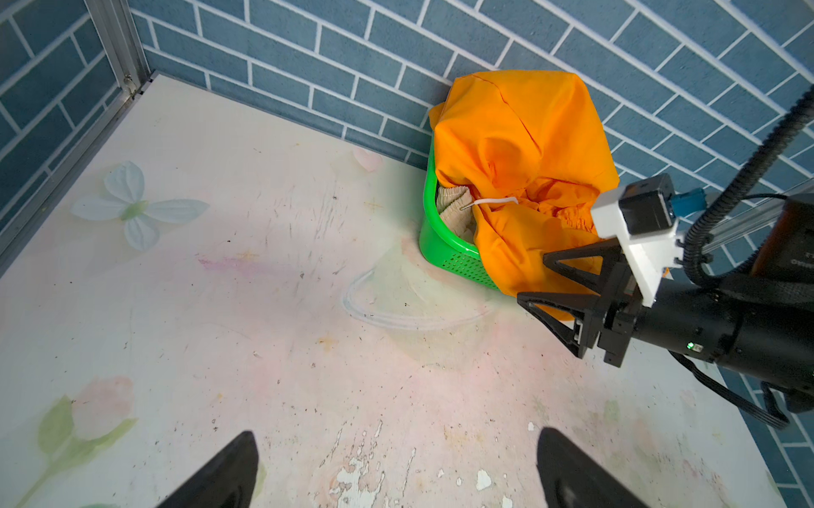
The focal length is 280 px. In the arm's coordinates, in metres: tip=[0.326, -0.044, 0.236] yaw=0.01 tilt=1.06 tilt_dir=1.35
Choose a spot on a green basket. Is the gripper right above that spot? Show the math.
Green basket: at (444, 250)
Where the gripper would land: (302, 456)
Error right in the picture ≈ 0.145 m
Error up in the picture ≈ 0.227 m
Picture right, in the arm's axes = (cos(yaw), sin(yaw)) = (cos(0.01), sin(0.01)) = (1.000, 0.010)
Picture up, in the arm's axes = (-sin(yaw), cos(yaw)) = (-0.010, 1.000)
Move = error right × picture right + error up × picture up = 0.145 × (1.000, 0.010) + 0.227 × (-0.010, 1.000) = (0.143, 0.228) m
Goal = tip + move = (0.326, -0.044) + (0.143, 0.228) = (0.469, 0.184) m
Length of the move = √(0.143² + 0.228²) = 0.269 m
Lined up (within 0.02 m)? 0.269 ≥ 0.02, so no
